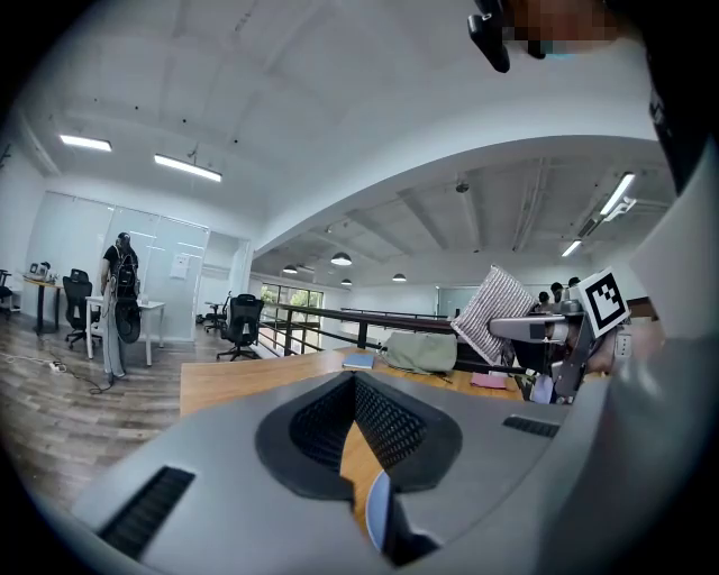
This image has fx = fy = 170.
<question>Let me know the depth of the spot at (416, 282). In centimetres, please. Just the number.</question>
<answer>583.5</answer>
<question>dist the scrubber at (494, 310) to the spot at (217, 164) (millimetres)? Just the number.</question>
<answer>4570</answer>
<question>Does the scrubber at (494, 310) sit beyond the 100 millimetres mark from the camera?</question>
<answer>Yes.</answer>
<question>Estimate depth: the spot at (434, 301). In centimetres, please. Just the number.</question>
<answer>532.2</answer>
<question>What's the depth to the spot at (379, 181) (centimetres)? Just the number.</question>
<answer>139.8</answer>
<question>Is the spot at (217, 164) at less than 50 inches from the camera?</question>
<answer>No.</answer>
